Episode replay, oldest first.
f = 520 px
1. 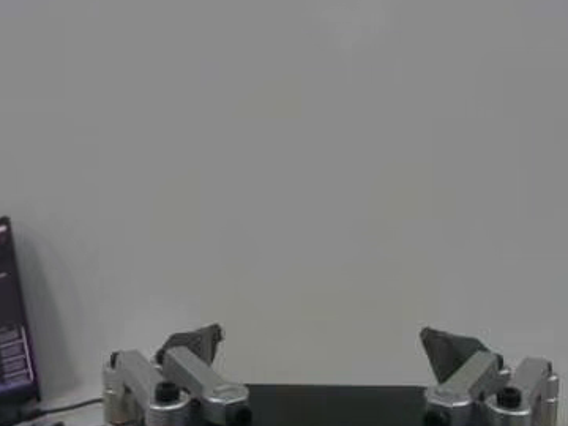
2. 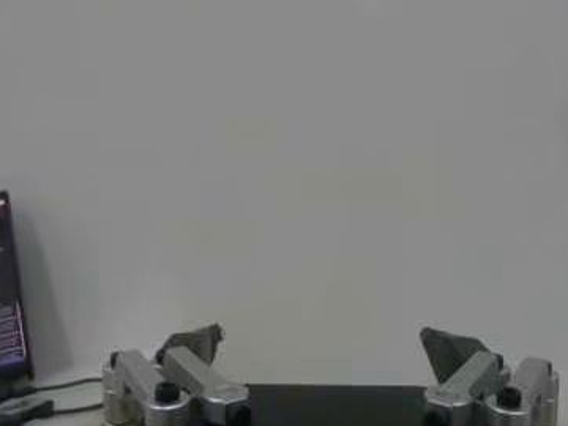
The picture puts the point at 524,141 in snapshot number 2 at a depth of 58.8 centimeters.
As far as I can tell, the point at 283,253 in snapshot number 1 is 65.9 centimeters from the camera.
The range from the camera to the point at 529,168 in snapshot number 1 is 60.6 centimeters.
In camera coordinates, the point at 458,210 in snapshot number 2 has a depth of 60.6 centimeters.
